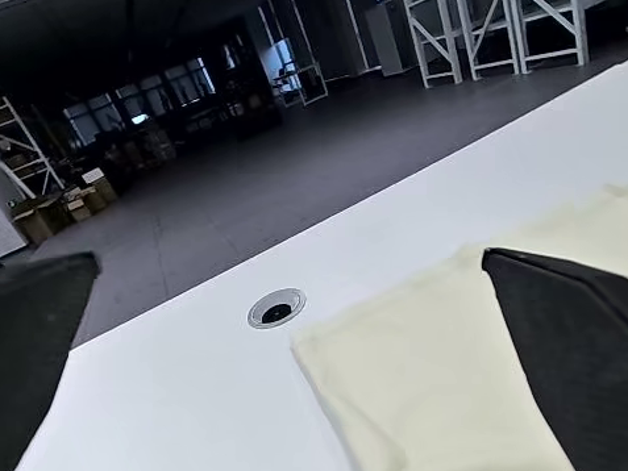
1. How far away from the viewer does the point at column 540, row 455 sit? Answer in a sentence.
The camera is separated from the point at column 540, row 455 by 20.0 cm.
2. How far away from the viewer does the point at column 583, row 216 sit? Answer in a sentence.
The camera is separated from the point at column 583, row 216 by 37.1 cm.
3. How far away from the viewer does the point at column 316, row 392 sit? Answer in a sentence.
The camera is separated from the point at column 316, row 392 by 29.4 cm.
